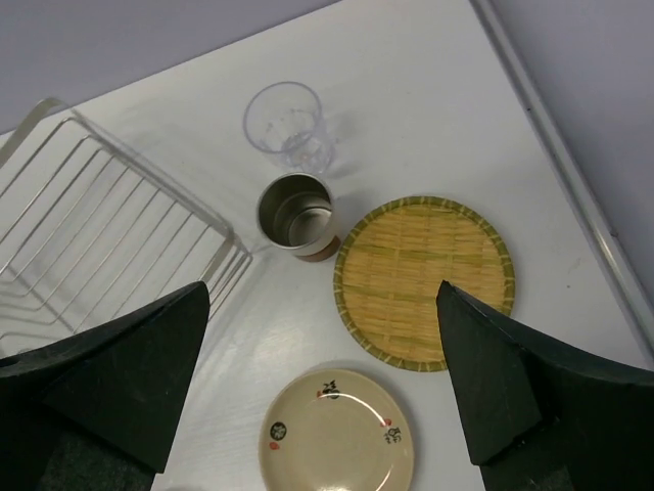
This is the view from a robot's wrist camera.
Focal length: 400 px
My fingers vs the woven plate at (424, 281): how far apart, left to right? Roughly is fine. Spell it out. Answer: right by four inches
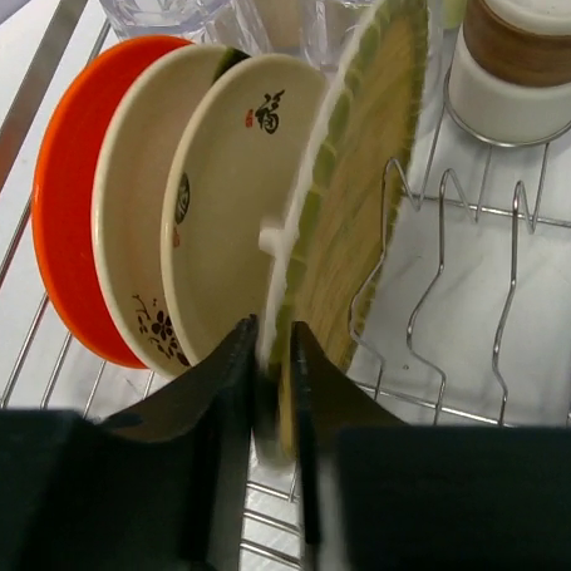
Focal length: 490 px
My fingers vs the zigzag dividers at (512, 264): how far apart, left to right? Roughly is fine. Spell it out. Answer: right by five inches
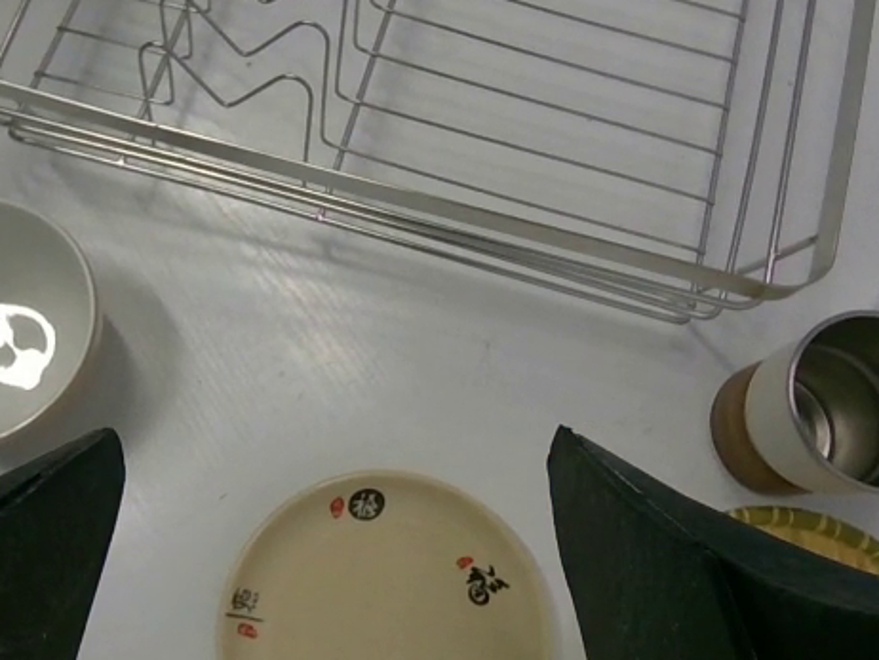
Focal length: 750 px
My fingers vs the brown-and-white cup at (830, 407): how far apart, left to right? Roughly is fine. Spell it out. Answer: right by nine inches
